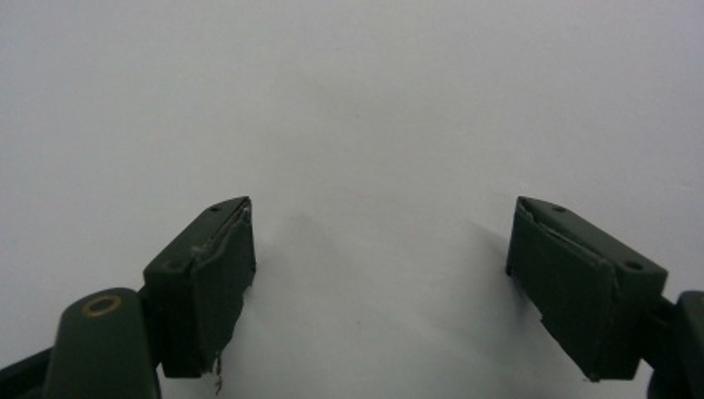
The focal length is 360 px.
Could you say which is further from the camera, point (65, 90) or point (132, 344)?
point (65, 90)

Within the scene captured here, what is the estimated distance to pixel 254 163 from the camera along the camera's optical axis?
12.5cm

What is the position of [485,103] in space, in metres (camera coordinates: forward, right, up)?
(0.140, 0.052, 0.037)

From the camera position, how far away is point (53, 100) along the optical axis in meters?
0.140

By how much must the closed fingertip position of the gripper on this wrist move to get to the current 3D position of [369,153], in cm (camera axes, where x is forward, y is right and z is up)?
(1.5, -0.2, 2.3)

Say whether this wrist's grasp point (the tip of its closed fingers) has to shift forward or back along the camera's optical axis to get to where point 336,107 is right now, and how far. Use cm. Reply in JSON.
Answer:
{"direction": "forward", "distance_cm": 2.6}

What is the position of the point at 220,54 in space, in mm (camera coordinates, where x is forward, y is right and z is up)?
(153, -56, 62)

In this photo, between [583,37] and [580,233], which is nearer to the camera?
[580,233]

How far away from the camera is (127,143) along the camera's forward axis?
5.11 inches

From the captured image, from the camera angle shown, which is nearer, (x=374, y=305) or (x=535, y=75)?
(x=374, y=305)

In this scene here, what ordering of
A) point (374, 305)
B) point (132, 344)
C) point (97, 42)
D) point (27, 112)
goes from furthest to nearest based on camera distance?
point (97, 42)
point (27, 112)
point (374, 305)
point (132, 344)

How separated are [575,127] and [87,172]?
177 mm

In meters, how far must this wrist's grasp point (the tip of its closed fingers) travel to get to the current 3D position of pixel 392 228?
0.005

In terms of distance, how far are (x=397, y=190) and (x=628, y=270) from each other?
0.230 feet

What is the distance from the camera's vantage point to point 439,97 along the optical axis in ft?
0.463

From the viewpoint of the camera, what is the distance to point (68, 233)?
0.113 m

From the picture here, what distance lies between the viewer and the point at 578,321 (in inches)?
2.60

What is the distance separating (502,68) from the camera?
0.150 metres

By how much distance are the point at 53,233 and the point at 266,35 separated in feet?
0.361

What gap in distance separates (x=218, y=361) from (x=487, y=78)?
0.454 ft

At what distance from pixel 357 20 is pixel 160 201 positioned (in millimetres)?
115

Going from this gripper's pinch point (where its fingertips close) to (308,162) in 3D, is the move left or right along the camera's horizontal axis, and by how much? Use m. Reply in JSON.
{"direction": "left", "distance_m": 0.024}

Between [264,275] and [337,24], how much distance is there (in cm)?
11.8

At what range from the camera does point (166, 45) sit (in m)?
0.156

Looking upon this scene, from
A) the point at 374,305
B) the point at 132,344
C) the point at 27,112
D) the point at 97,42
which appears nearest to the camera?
the point at 132,344

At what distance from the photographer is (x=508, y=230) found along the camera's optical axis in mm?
114

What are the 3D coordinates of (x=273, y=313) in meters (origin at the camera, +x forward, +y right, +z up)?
(0.101, -0.022, -0.032)
